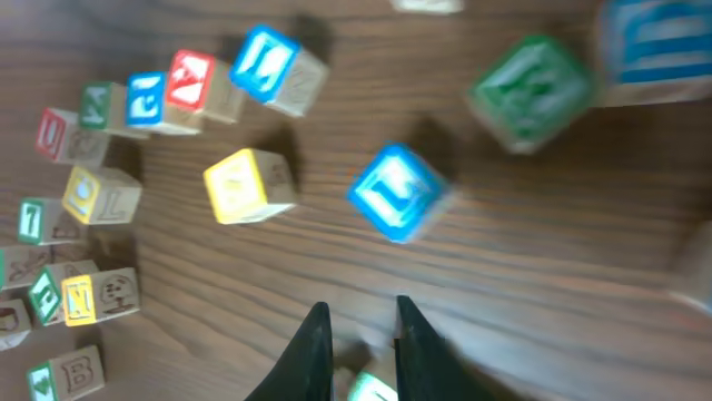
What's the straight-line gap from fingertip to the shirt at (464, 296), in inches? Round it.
I can't see the shirt here.
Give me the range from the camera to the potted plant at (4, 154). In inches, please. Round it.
I can't see the potted plant here.
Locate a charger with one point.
I don't see a charger.
